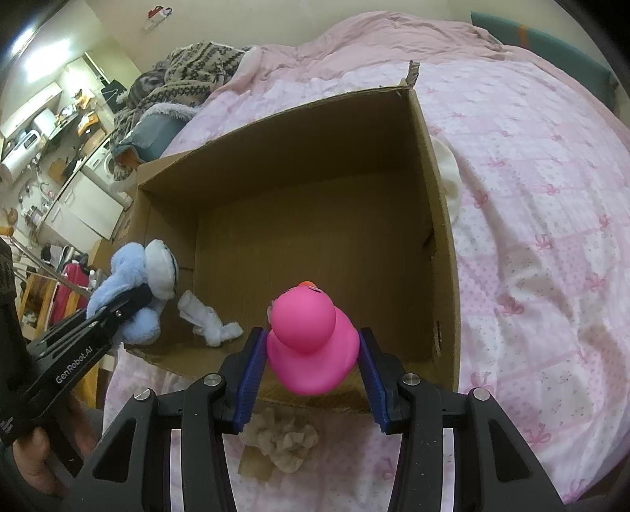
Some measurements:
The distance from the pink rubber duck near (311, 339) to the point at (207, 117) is 68.6 cm.
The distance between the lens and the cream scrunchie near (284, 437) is 15.9 cm.
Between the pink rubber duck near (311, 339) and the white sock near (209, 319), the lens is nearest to the pink rubber duck.
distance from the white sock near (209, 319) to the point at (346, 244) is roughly 16.1 cm
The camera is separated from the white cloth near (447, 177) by 22.1 cm.
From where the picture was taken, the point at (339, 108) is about 13.3 cm away.
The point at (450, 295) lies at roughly 10.0 cm from the camera.
